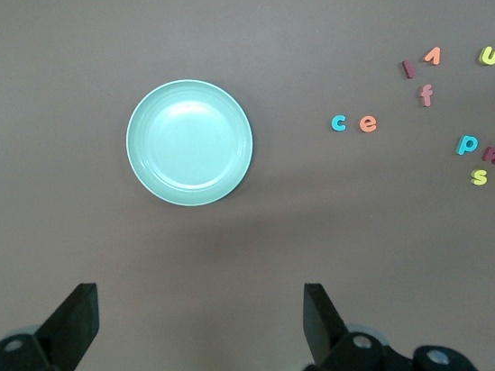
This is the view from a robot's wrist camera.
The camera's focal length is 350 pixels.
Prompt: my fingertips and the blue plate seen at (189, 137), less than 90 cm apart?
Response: yep

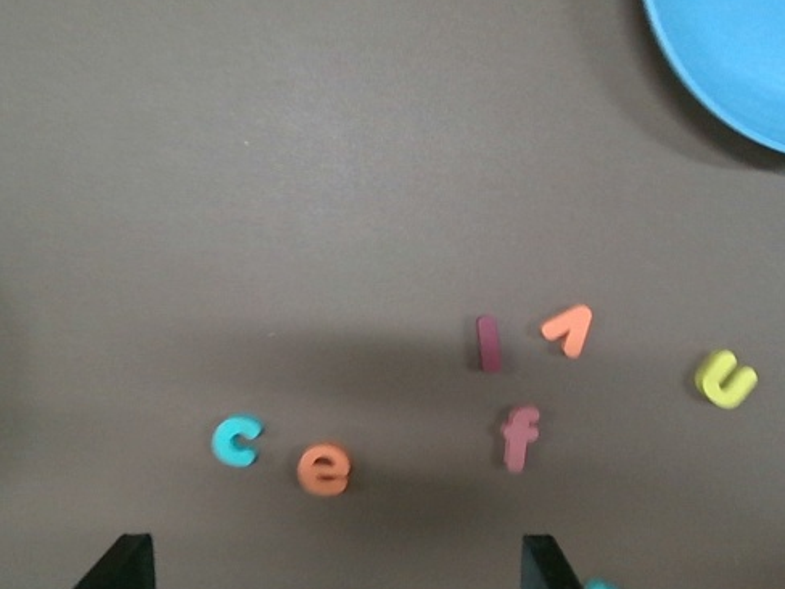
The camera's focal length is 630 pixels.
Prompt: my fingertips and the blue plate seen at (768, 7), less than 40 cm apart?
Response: yep

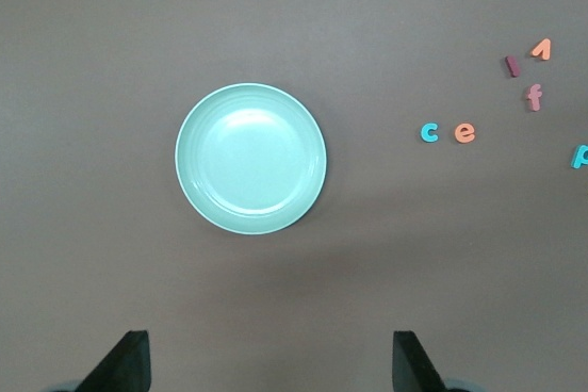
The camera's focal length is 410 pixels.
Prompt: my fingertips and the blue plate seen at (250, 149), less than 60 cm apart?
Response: yep

